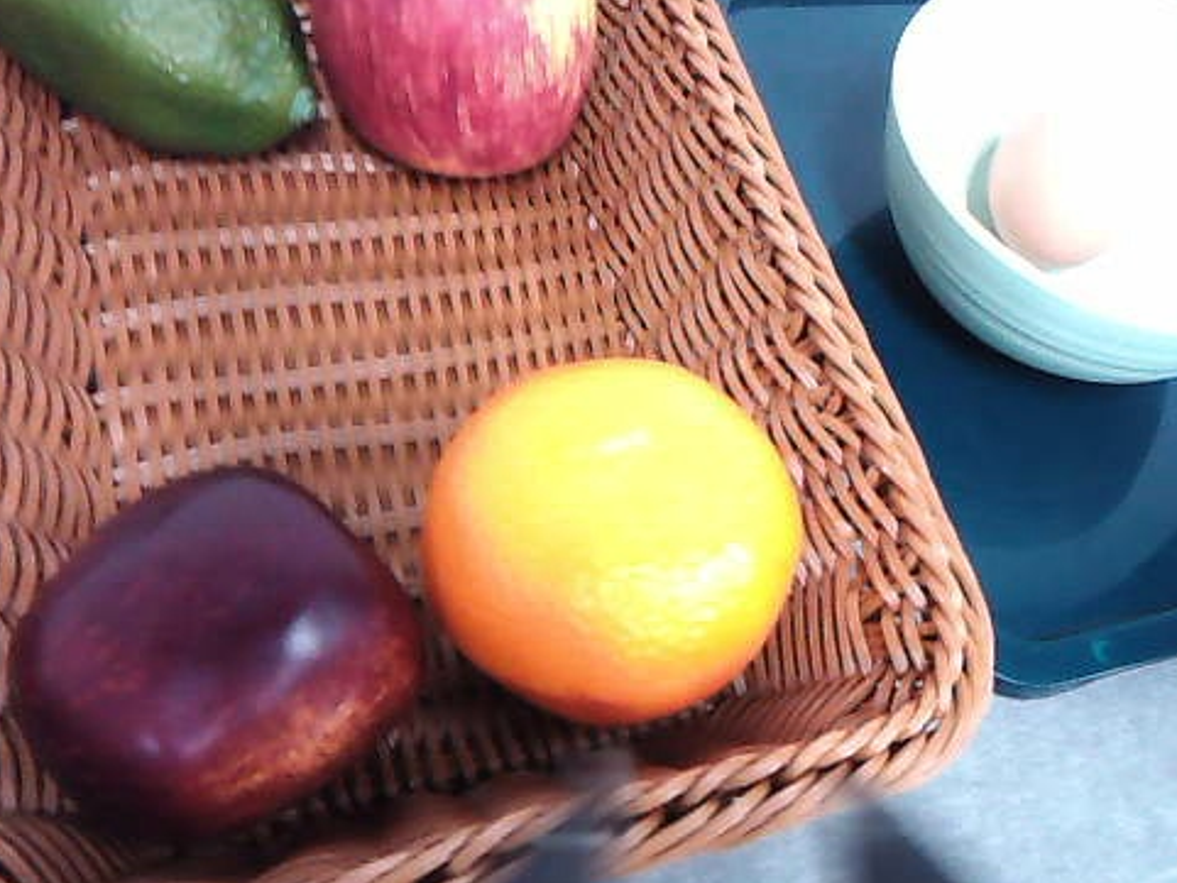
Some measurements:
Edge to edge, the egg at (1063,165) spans 1.9 inches.
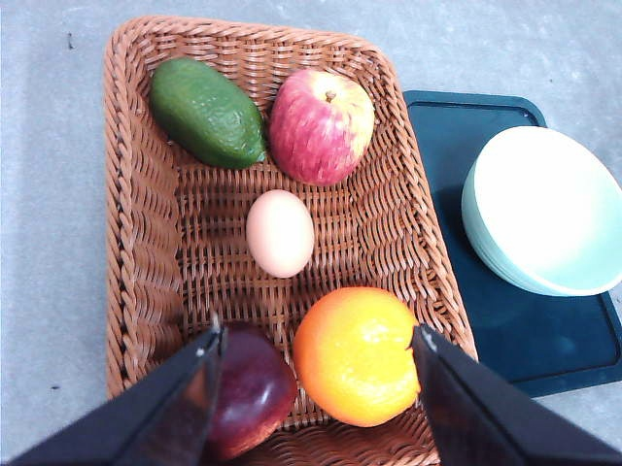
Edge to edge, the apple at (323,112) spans 2.7 inches.
